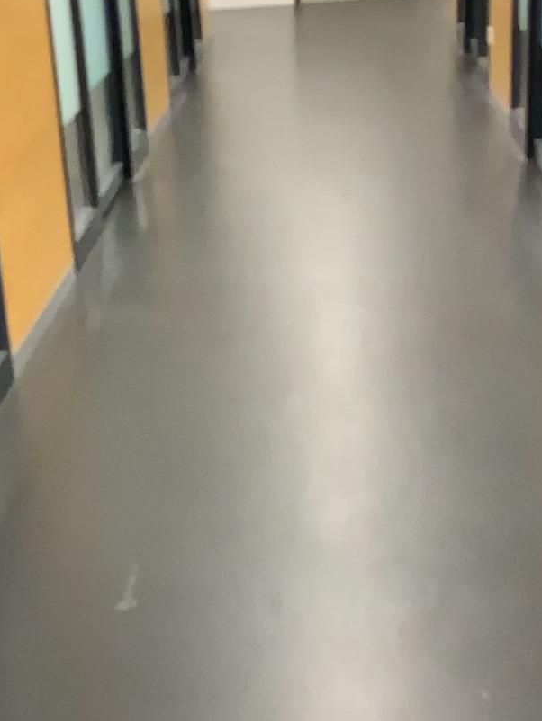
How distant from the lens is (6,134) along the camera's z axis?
4.08m

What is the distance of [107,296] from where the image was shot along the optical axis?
4.79 meters

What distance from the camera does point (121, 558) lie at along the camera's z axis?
3.04 metres

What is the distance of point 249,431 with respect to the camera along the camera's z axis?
3649 millimetres

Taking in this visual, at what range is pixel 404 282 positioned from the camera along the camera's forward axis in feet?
15.5

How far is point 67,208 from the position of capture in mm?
4954

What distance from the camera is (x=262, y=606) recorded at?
282 cm

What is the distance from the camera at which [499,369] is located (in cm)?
396

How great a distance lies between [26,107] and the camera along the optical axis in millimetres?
4308
